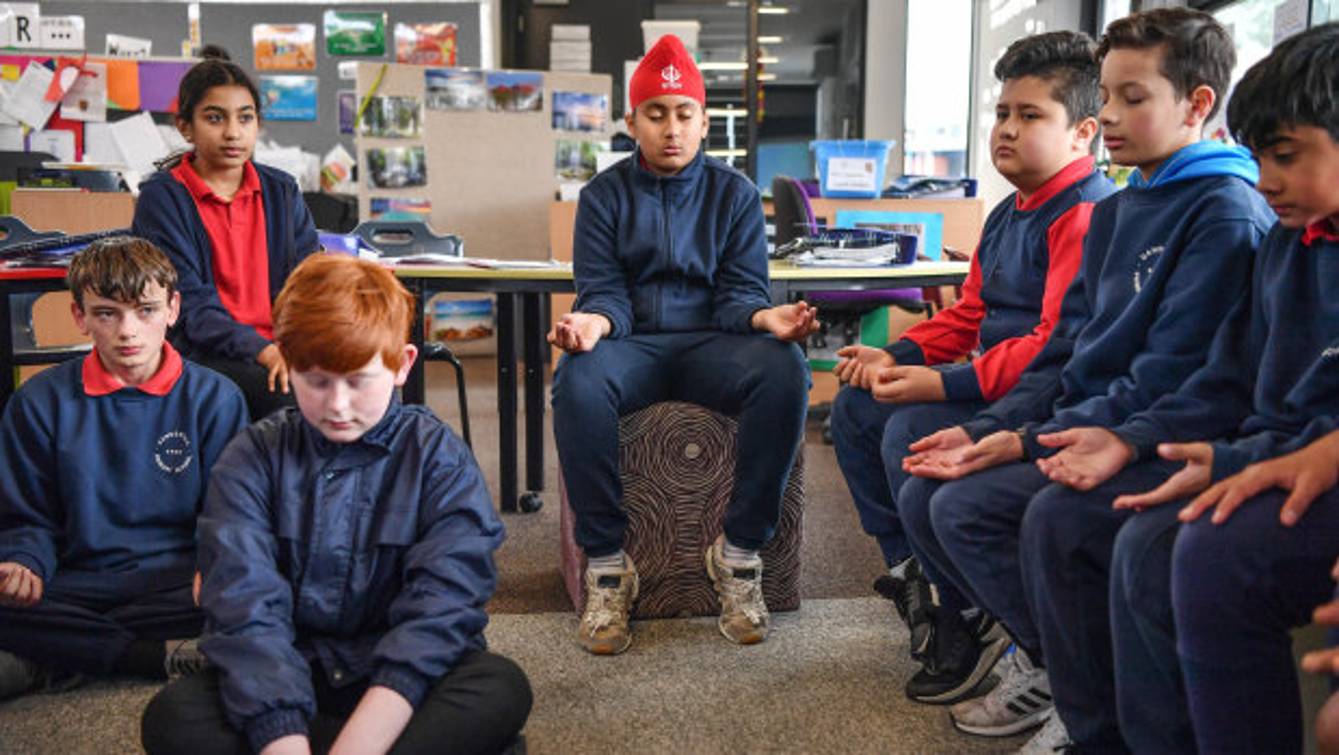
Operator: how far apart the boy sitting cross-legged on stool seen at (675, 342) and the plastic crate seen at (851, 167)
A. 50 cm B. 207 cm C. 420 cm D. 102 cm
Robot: B. 207 cm
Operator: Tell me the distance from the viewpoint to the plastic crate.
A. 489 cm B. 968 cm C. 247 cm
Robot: A. 489 cm
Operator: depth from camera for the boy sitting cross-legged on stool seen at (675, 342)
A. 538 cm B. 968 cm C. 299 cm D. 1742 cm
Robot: C. 299 cm
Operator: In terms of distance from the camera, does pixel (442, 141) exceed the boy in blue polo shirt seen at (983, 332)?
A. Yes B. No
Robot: A. Yes
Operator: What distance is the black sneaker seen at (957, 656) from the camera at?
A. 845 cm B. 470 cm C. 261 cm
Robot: C. 261 cm
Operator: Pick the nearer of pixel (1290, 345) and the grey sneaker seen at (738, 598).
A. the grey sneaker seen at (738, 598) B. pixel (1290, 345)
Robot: B. pixel (1290, 345)
